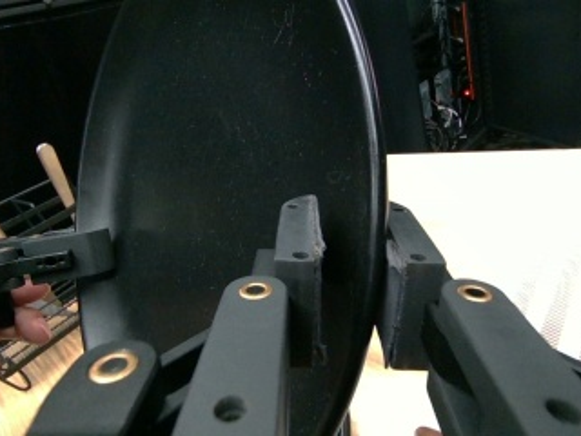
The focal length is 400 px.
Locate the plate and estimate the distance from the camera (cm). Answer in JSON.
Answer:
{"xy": [226, 164], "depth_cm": 17.2}

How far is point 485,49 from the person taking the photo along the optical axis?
5.700ft

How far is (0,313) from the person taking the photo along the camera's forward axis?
228 mm

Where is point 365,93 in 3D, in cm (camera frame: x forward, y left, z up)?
(8.7, -1.7, 2.8)

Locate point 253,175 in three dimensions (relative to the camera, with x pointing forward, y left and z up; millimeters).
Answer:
(159, 15, 17)

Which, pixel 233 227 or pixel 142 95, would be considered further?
pixel 142 95

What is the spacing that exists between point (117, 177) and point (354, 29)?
175 millimetres

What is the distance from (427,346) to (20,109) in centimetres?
130.6

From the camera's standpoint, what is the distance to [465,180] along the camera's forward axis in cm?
44.9

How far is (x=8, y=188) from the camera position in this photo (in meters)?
1.10

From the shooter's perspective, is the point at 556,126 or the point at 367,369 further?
the point at 556,126

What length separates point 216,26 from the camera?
17.1 centimetres

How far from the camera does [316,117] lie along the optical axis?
11.7 cm

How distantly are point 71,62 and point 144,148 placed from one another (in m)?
1.17

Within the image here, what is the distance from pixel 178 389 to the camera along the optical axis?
0.06 metres

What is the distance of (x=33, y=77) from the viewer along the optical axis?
110.2 centimetres

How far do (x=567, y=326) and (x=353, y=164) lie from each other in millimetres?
231

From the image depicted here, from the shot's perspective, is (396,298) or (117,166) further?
(117,166)
